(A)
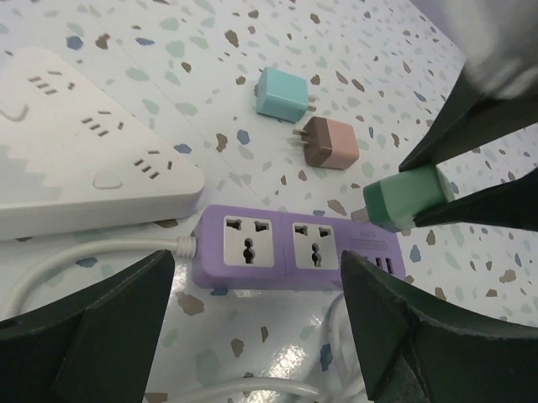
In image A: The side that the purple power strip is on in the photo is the right.
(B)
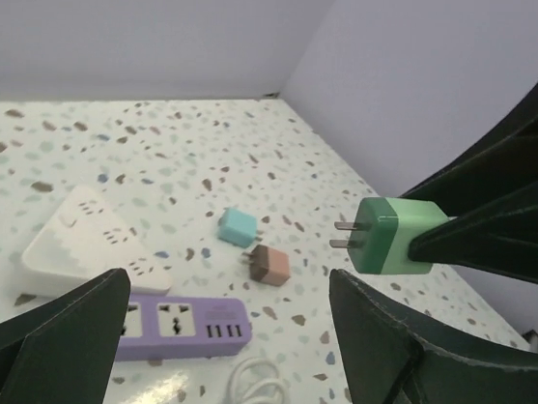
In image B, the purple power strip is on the left.
